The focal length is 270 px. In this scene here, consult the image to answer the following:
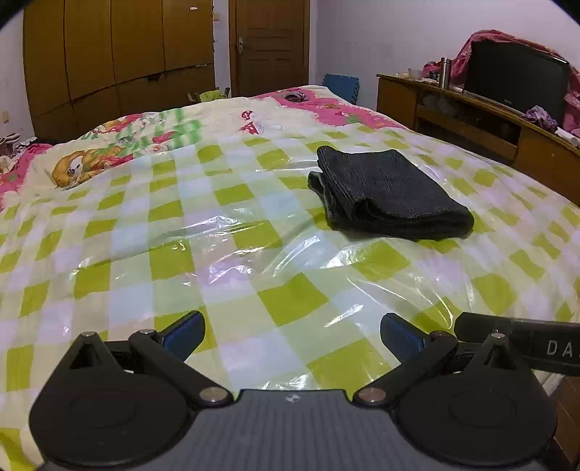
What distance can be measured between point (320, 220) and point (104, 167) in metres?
0.602

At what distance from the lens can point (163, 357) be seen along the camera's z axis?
0.075 metres

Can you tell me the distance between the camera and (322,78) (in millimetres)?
2571

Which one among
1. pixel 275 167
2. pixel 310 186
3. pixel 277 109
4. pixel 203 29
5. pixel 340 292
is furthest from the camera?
pixel 203 29

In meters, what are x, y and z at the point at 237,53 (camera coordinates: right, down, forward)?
(-0.570, -2.050, 2.186)

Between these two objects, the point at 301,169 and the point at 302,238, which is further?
the point at 301,169

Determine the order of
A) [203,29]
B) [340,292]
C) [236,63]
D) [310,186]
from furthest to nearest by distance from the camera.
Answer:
[236,63]
[203,29]
[310,186]
[340,292]

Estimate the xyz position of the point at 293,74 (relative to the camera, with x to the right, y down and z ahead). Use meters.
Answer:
(0.000, -2.005, 2.584)

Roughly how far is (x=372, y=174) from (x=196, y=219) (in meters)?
0.274

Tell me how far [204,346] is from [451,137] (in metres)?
1.442

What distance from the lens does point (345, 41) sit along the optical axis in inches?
80.33

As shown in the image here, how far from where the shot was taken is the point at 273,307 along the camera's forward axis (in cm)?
25.6

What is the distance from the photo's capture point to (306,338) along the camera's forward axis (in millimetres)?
223

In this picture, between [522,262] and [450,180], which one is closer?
[522,262]

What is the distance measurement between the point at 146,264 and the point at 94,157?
55.8 cm

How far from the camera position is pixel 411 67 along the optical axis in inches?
60.87

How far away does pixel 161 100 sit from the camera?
1.761 metres

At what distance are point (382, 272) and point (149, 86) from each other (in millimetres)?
2285

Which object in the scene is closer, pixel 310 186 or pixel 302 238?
pixel 302 238

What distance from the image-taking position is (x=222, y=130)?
0.673m

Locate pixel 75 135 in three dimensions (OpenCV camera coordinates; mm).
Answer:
(-1802, -971, 1536)

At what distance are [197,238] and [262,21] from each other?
2.955 meters

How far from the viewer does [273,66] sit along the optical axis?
243.5 cm
